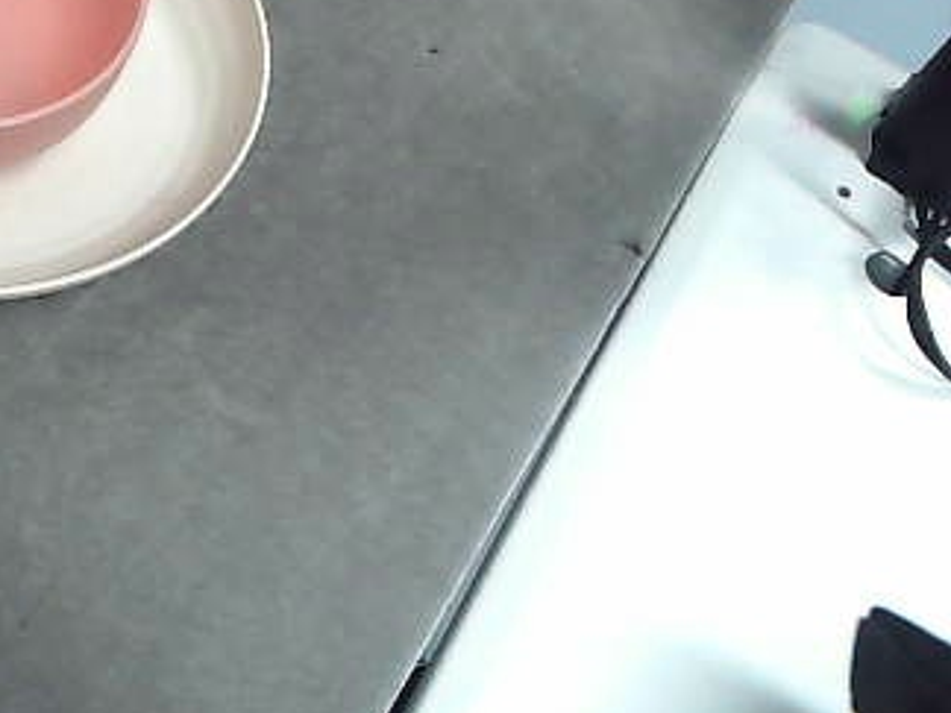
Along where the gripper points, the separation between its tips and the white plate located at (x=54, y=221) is 30.0 cm.
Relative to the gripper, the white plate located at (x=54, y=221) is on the left.
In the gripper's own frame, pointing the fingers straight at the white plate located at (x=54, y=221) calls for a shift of 9.9 cm to the left and 4.3 cm down.
